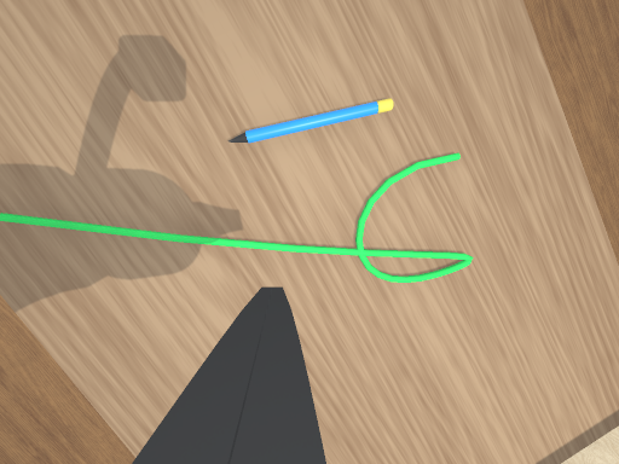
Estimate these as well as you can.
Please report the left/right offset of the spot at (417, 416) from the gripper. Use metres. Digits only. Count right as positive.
0.129

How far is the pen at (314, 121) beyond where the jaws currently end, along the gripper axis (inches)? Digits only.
4.7

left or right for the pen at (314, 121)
right

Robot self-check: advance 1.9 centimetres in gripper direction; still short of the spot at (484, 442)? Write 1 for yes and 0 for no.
1

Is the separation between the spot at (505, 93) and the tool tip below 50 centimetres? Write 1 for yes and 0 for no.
1

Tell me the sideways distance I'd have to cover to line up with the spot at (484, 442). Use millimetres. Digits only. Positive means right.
208

